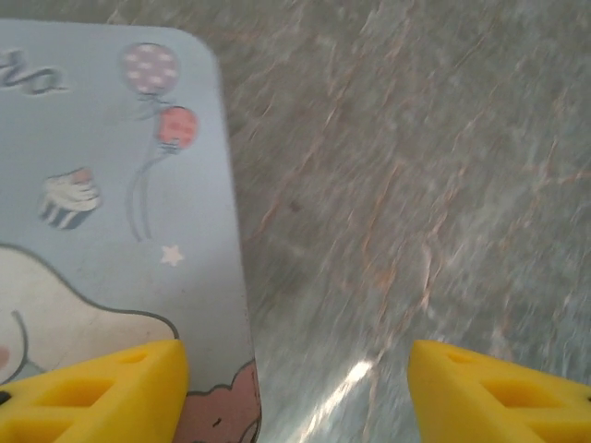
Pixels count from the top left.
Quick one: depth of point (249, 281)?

0.176 metres.

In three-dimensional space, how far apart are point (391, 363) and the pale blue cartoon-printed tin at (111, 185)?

0.158 metres.

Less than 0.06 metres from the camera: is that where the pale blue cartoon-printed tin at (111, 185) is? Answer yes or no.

No.

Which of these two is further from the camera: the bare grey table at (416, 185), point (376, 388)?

The bare grey table at (416, 185).

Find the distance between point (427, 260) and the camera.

0.204 metres.

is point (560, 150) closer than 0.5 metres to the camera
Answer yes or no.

Yes.

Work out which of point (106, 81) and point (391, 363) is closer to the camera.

Point (106, 81).

